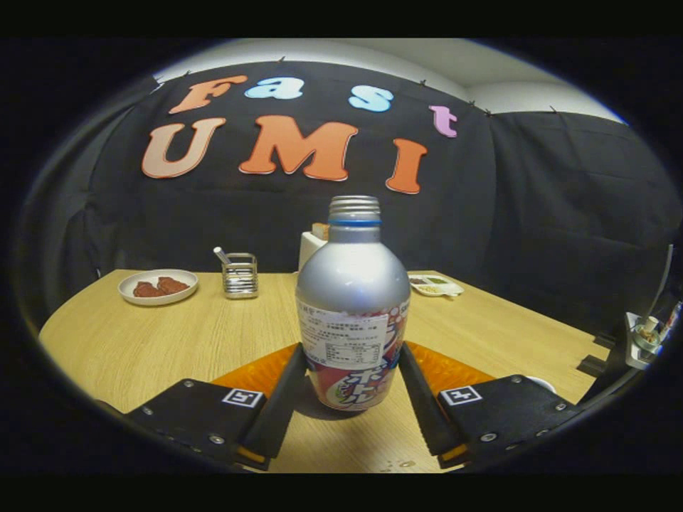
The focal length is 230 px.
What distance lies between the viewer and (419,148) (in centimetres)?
66.1

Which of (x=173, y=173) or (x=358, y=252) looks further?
(x=173, y=173)

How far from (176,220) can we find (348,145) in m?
0.558

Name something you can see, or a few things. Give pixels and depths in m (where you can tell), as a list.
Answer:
- white box [311,247]
- bottle [352,306]: 0.102 m
- wooden table [169,340]: 0.249 m

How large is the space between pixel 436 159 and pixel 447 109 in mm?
272

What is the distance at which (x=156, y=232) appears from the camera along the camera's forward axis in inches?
21.10

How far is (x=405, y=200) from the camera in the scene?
27.60 inches

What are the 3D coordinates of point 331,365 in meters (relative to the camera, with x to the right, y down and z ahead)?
(-0.006, 0.069, 0.114)

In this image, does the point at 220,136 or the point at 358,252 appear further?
the point at 220,136

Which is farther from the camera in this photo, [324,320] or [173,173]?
[173,173]

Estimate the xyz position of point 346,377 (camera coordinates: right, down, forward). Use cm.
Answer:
(0.2, 7.7, 11.3)

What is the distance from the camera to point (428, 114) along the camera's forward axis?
625 mm

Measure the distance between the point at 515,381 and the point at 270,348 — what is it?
0.303 meters

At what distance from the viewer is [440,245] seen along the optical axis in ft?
2.567

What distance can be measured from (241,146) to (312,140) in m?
0.202

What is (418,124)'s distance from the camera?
631 millimetres

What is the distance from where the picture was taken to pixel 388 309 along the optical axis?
106mm

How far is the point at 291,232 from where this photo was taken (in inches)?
25.73
